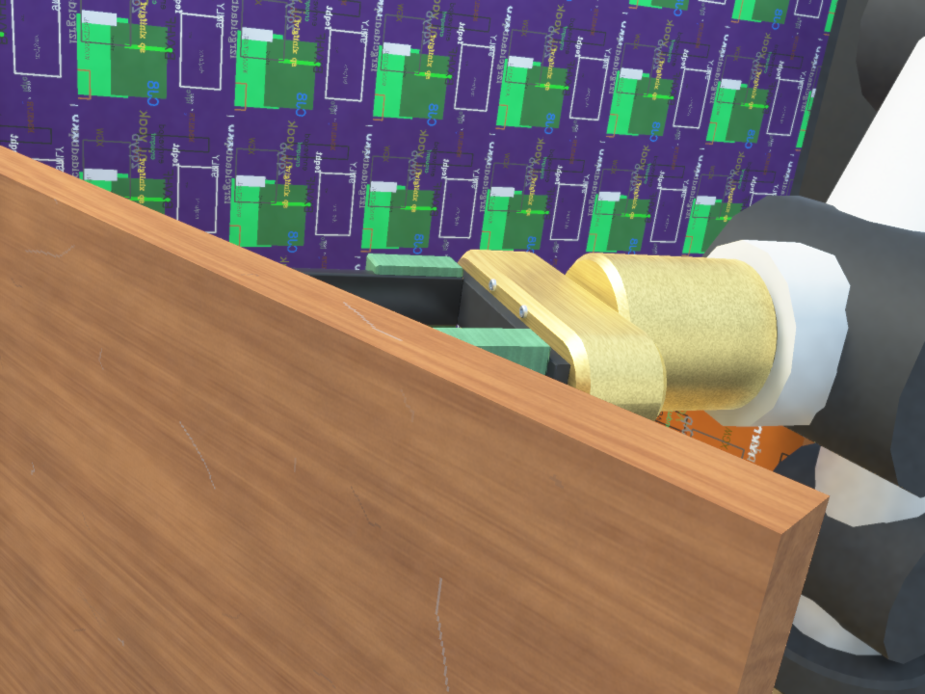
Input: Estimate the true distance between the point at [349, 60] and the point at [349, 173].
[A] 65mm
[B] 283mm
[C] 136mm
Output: [A]
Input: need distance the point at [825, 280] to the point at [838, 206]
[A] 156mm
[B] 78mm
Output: [B]
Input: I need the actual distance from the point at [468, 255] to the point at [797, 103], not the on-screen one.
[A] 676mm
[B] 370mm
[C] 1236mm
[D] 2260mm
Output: [B]
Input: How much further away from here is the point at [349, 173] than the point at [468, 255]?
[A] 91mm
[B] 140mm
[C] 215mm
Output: [B]
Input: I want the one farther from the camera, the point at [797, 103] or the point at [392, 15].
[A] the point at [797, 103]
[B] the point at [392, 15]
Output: [A]
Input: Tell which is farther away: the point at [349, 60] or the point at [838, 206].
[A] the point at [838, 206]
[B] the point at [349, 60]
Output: [B]
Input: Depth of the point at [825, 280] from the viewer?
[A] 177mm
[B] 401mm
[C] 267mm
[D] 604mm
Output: [B]
